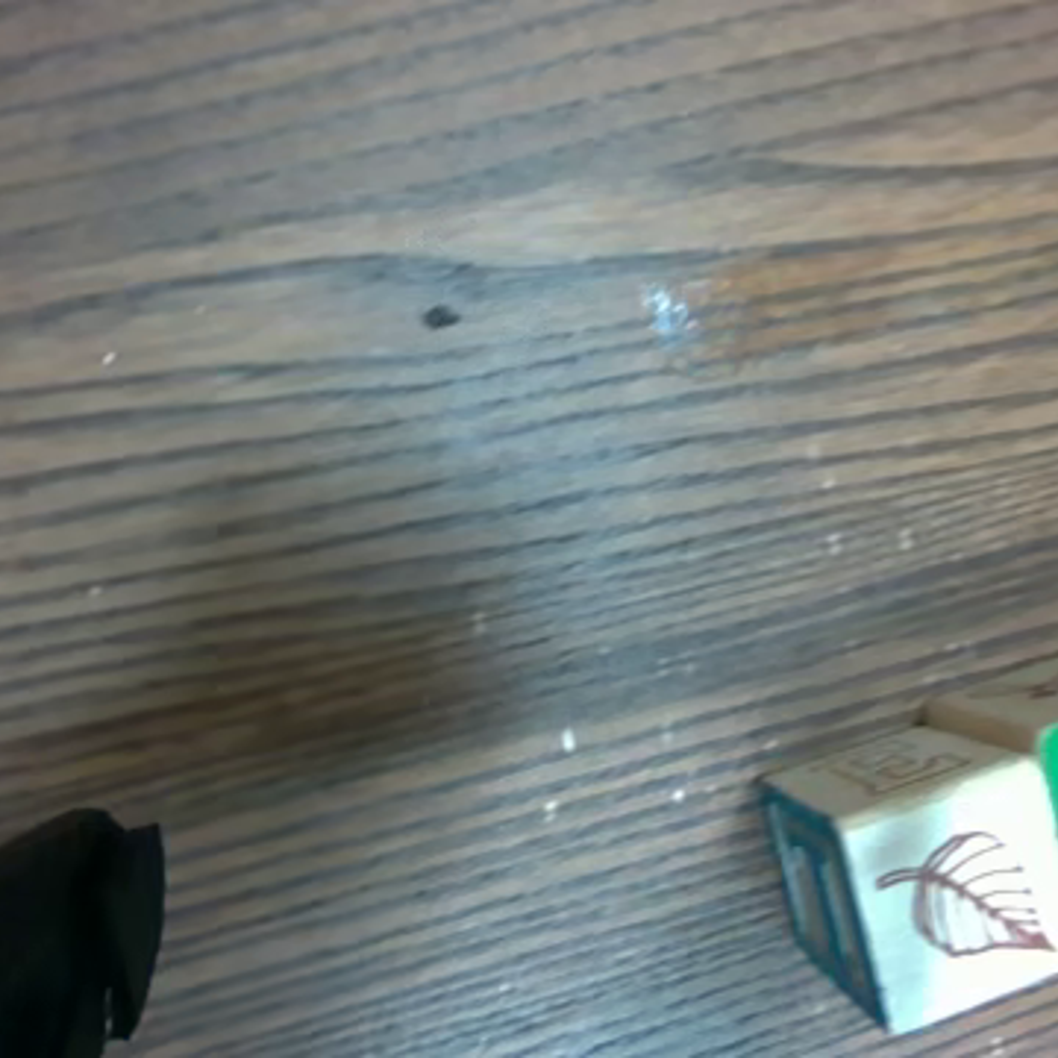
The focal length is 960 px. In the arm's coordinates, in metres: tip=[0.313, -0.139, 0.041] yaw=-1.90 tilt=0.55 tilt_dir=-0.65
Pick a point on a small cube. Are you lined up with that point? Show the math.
Small cube: pixel (909, 821)
Spot straight below the gripper: (524, 776)
Offset right in the image ≈ 0.047 m
Offset up in the image ≈ -0.001 m
Image right, in the arm's axes = (cos(yaw), sin(yaw)) = (cos(-1.90), sin(-1.90)) = (-0.323, -0.946)
Image up, in the arm's axes = (-sin(yaw), cos(yaw)) = (0.946, -0.323)
Move = offset right * image right + offset up * image up = 0.047 * (-0.323, -0.946) + (-0.001) * (0.946, -0.323) = (-0.016, -0.044) m
New position = tip + move = (0.313, -0.139) + (-0.016, -0.044) = (0.297, -0.183) m
Distance to move = sqrt((-0.016)^2 + (-0.044)^2) = 0.047 m
Lined up (within 0.02 m)? 0.047 >= 0.02, so no
